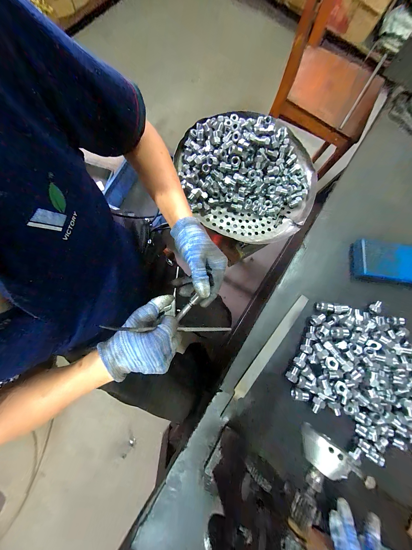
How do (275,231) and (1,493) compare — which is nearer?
(275,231)

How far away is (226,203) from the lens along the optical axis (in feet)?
1.607

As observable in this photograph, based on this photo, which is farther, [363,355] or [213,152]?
[213,152]

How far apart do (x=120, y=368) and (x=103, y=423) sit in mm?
973

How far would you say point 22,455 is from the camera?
0.820m

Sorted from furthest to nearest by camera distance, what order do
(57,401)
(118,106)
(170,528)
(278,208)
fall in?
(278,208) > (170,528) > (57,401) > (118,106)

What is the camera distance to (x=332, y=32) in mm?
1451

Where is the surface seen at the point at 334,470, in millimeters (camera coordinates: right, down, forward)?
(137, 208, 195)

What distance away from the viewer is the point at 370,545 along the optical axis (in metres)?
0.304

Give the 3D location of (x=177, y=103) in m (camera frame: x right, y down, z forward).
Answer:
(-0.165, -0.978, 1.044)

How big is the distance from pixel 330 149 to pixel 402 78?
429 mm

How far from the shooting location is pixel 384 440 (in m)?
0.371

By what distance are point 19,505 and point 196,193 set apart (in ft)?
4.476

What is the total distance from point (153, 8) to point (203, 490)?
150.9 cm

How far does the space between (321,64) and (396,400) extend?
1228 mm

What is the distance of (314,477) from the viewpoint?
0.206m

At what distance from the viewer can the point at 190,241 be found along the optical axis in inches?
10.49

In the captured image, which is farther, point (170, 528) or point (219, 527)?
point (170, 528)

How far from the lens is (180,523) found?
1.061 feet

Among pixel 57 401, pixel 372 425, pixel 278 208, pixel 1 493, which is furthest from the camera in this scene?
pixel 1 493

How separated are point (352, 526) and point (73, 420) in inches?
43.88

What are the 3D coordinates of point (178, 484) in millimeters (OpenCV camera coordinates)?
(-50, 382, 334)

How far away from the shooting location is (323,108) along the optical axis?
799 mm
